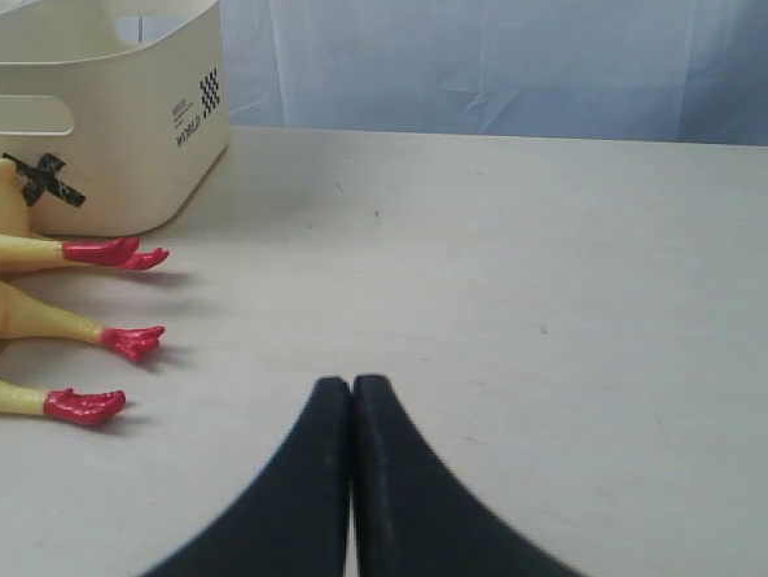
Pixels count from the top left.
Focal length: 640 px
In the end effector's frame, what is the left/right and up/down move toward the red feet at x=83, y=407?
14.1 cm left, then 12.3 cm down
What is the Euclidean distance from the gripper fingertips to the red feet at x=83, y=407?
26.8 cm
